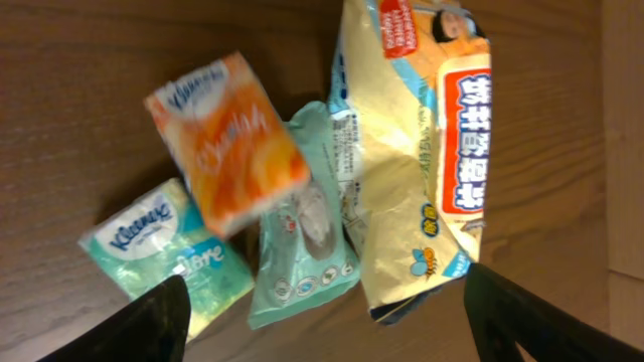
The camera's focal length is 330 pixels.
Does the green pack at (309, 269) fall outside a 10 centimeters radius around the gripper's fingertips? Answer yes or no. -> no
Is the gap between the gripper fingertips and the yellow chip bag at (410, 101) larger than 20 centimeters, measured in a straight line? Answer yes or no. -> no
